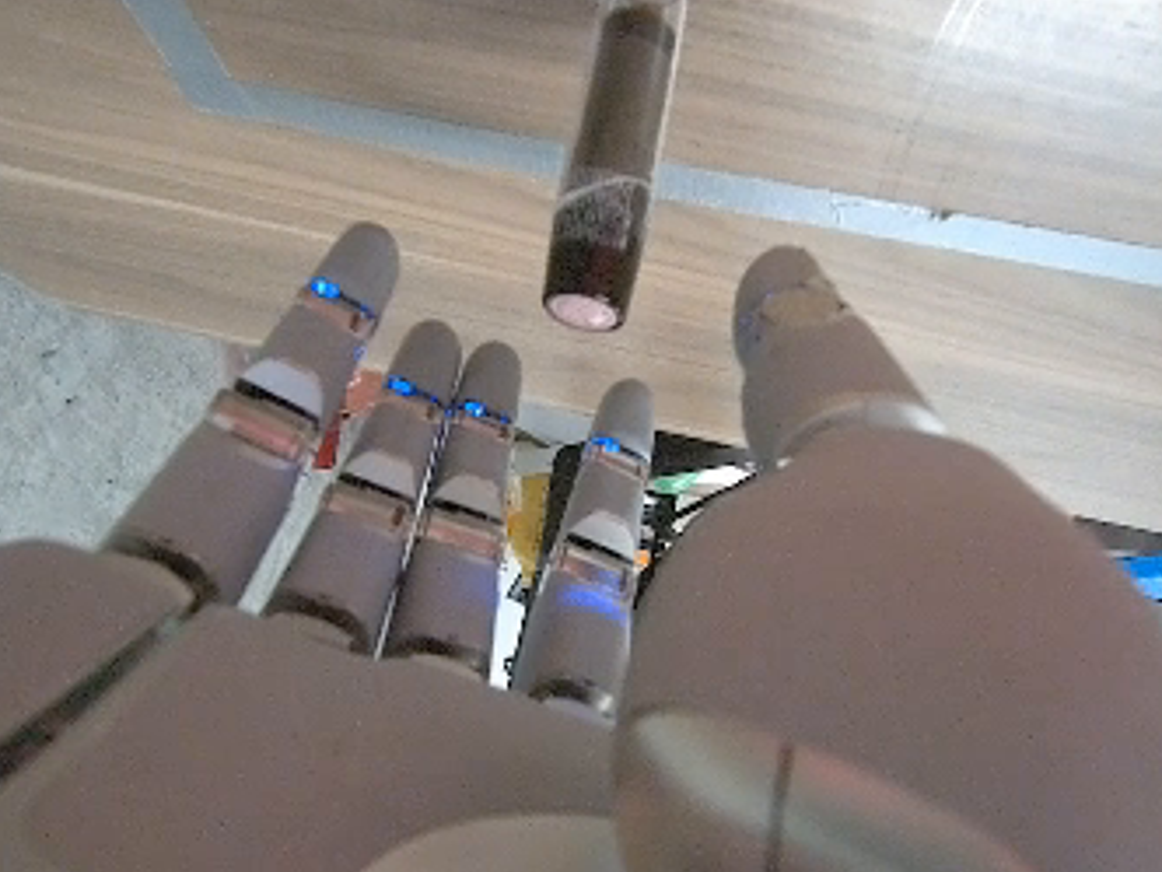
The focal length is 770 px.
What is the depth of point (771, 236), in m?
0.258
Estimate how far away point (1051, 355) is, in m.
0.295
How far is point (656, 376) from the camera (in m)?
0.398
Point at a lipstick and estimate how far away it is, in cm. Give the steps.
Location: (607, 134)
Edges: (578, 129), (661, 143)
Apparent size = √((661 - 578)² + (143 - 129)²) = 84 px
Actual size ≈ 1.7 cm
Depth = focal length · actual size / apparent size = 770 · 1.7 / 84 = 15.6 cm
